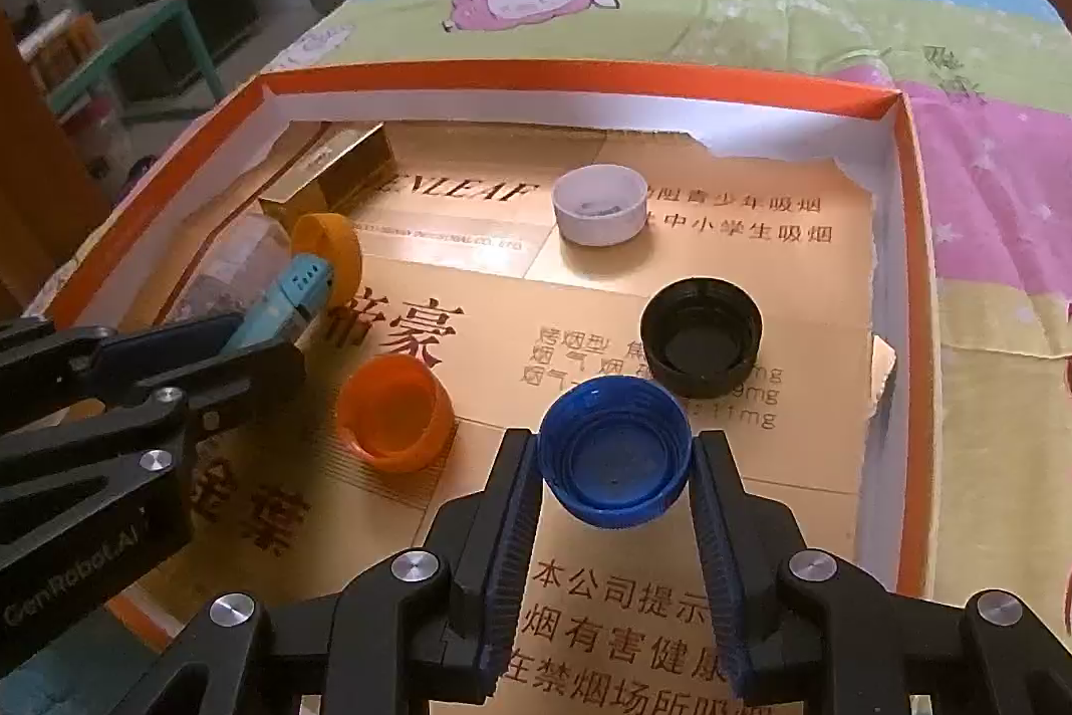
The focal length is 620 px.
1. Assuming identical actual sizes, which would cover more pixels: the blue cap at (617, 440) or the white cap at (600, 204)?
The blue cap
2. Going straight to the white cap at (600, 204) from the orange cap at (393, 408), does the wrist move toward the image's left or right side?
Right
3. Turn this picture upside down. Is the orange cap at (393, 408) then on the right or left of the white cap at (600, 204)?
Right
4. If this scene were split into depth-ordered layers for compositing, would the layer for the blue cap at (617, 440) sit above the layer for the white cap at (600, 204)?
Yes
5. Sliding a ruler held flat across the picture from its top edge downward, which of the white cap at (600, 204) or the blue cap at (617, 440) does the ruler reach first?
The white cap
